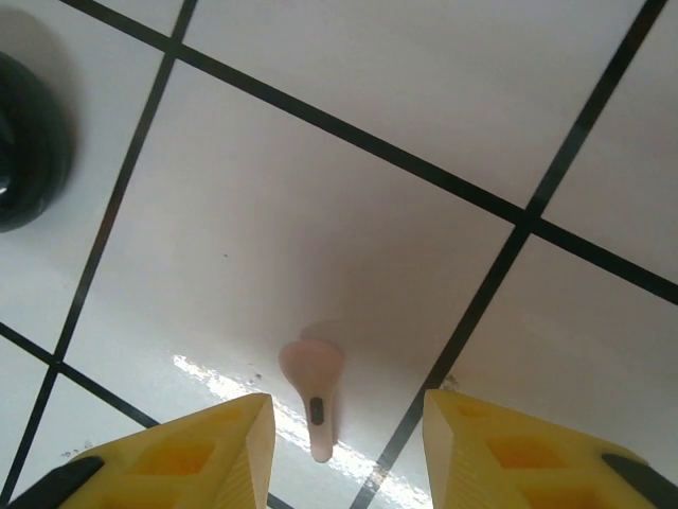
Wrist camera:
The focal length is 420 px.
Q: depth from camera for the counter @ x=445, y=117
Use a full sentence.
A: The picture puts the counter @ x=445, y=117 at a depth of 3.8 inches.
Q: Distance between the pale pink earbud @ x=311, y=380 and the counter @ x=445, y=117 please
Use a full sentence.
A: Taking depth into account, the pale pink earbud @ x=311, y=380 and the counter @ x=445, y=117 are 2.8 inches apart.
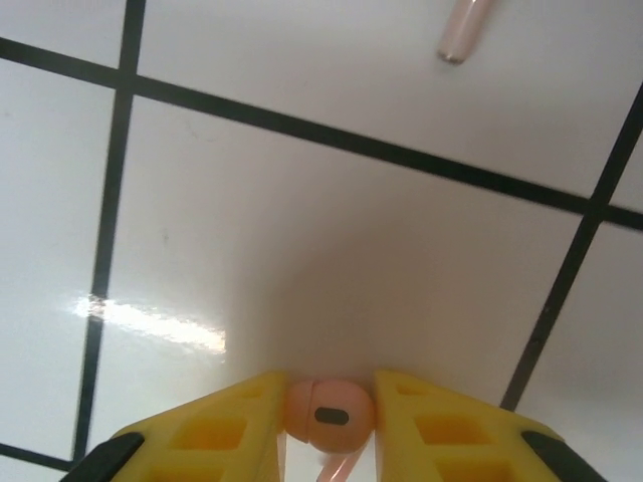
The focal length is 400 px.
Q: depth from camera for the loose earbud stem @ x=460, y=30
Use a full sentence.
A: The picture puts the loose earbud stem @ x=460, y=30 at a depth of 2.9 inches.
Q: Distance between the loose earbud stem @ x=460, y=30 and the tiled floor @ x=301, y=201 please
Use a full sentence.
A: Taking depth into account, the loose earbud stem @ x=460, y=30 and the tiled floor @ x=301, y=201 are 1.7 inches apart.
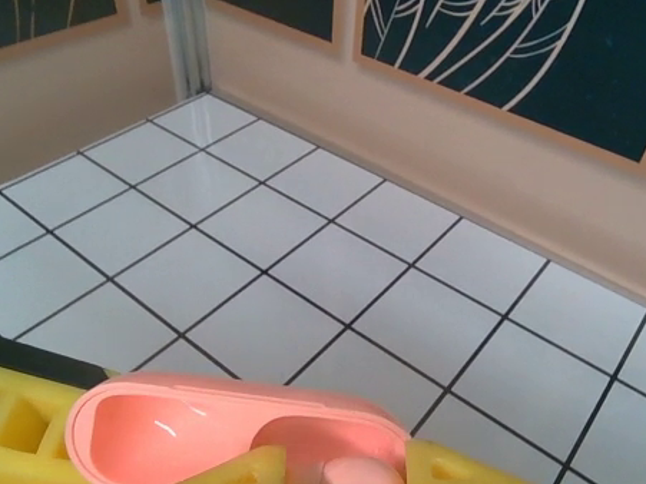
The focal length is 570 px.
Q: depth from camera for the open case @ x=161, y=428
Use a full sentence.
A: The picture puts the open case @ x=161, y=428 at a depth of 3.7 inches.
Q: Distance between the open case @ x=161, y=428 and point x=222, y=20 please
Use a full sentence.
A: Taking depth into account, the open case @ x=161, y=428 and point x=222, y=20 are 29.3 inches apart.
